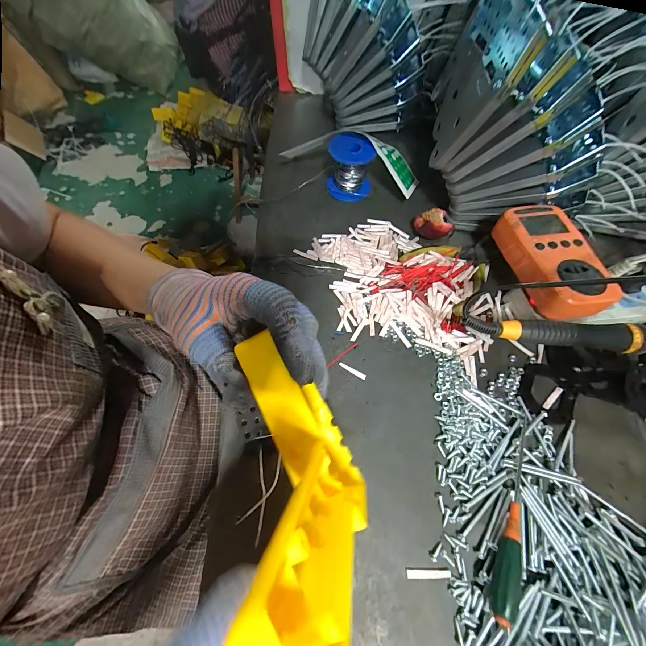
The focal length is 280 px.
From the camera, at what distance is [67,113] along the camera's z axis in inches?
68.50

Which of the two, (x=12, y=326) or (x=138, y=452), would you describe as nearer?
(x=12, y=326)

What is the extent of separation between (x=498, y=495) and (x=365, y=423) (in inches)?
4.87

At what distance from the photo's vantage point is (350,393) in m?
0.278

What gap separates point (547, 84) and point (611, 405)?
299mm

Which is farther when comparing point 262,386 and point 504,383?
point 504,383

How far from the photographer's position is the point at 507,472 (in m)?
0.247

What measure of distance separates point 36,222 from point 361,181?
0.345m

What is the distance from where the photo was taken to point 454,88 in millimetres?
341

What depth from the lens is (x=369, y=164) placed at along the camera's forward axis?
0.353 metres

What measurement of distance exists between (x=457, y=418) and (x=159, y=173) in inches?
73.11

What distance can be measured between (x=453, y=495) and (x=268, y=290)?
23.4 cm

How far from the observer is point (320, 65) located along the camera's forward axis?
16.66 inches

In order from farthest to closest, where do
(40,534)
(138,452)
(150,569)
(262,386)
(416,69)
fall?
(416,69), (150,569), (138,452), (40,534), (262,386)

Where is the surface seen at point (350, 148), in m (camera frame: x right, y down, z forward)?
(0.036, -0.231, 0.372)

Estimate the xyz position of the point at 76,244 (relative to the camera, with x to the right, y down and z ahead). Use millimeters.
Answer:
(-218, -69, 250)

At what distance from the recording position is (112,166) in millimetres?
1556

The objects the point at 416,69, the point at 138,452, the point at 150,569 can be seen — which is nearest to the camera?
the point at 138,452

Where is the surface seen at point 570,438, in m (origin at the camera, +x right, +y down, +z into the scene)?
(0.227, 0.106, 0.259)

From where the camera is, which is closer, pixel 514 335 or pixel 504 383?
pixel 514 335

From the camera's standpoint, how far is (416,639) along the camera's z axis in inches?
8.04

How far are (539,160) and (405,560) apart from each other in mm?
388

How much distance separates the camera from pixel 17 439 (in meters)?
0.163
